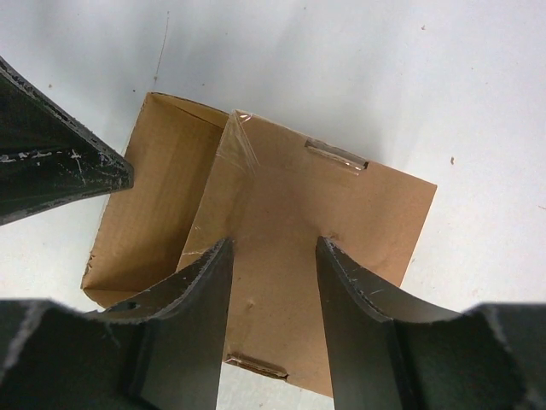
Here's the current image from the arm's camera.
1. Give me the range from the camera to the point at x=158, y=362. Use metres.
approximately 0.062 m
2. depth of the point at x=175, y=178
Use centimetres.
approximately 21.4 cm
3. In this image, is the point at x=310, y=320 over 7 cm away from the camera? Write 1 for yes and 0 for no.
1
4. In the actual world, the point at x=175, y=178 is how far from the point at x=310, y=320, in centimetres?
approximately 11.8 cm
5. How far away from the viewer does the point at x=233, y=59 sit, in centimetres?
approximately 21.8 cm
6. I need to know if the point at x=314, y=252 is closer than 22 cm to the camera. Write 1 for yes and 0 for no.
1
